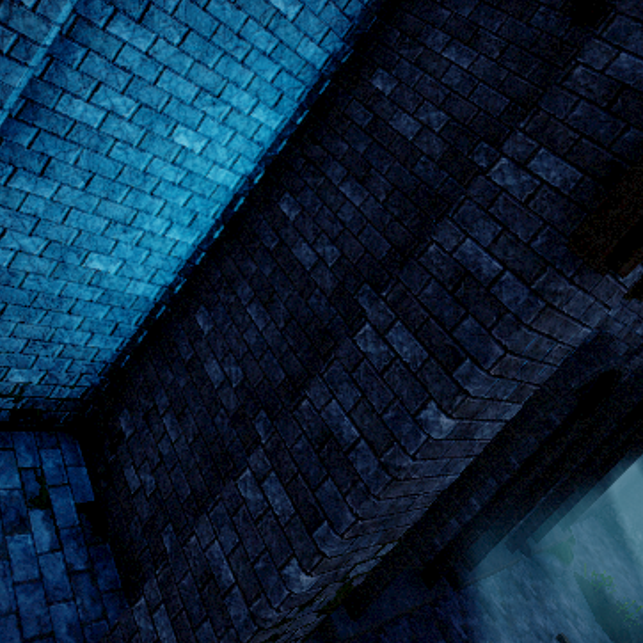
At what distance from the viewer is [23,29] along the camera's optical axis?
3820mm

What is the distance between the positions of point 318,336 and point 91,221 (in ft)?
7.91

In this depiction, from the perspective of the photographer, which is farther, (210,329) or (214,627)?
(210,329)

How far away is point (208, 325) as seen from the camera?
6.20 m

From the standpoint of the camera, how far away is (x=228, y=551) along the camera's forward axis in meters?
4.78

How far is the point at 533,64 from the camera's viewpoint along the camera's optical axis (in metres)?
4.20

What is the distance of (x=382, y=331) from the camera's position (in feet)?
13.6

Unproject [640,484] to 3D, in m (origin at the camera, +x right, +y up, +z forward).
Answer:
(9.16, -4.57, 16.41)

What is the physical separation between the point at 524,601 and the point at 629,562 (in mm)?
6876

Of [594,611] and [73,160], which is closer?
[73,160]

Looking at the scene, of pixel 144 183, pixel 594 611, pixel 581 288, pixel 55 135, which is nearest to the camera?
pixel 581 288

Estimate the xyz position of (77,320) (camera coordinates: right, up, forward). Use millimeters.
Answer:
(-2522, 57, 6227)

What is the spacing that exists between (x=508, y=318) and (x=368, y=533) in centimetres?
193

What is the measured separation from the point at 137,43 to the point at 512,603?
10598mm

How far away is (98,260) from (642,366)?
291 inches

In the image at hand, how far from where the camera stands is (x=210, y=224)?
620cm

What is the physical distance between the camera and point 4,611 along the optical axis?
553 centimetres

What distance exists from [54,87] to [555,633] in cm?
1150

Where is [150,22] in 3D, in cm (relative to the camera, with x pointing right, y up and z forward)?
(-139, 243, 442)

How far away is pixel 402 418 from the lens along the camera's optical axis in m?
3.95

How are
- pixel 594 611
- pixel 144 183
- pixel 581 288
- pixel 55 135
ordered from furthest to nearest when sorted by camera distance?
pixel 594 611
pixel 144 183
pixel 55 135
pixel 581 288

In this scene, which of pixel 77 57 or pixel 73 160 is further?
pixel 73 160

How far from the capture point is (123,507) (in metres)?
6.55
